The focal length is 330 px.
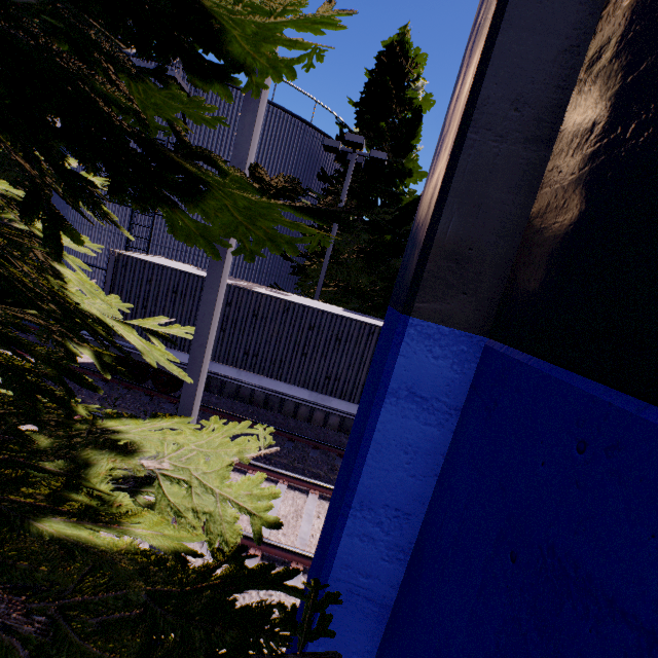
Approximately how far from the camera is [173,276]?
9695 millimetres

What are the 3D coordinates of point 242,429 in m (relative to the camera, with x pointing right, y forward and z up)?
(-0.93, 3.51, -1.07)

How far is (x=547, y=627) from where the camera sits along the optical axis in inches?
37.0

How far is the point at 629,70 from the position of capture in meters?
1.28

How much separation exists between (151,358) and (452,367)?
239 centimetres

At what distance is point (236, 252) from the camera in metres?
2.83

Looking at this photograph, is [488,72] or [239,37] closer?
[488,72]

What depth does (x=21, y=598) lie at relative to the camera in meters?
1.21

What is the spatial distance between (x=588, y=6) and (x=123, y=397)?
38.5 ft

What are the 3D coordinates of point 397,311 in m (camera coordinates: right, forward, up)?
(0.45, 2.17, 0.12)

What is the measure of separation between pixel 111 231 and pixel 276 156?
8.37 metres

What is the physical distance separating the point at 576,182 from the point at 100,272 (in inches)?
727

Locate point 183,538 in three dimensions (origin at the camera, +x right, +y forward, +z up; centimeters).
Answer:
(-95, 214, -136)

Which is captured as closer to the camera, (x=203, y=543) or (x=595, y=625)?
(x=595, y=625)

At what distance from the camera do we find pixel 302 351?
9547 mm

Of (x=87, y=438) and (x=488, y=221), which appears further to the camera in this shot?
(x=87, y=438)

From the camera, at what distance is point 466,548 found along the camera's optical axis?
148 centimetres

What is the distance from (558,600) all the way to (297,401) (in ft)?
29.0

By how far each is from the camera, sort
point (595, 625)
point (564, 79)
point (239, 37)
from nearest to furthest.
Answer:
point (595, 625) → point (564, 79) → point (239, 37)

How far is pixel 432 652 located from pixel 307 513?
6.21m

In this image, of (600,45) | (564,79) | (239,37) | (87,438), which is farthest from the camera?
(87,438)

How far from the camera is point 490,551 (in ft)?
4.25

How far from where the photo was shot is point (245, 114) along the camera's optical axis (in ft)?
11.0
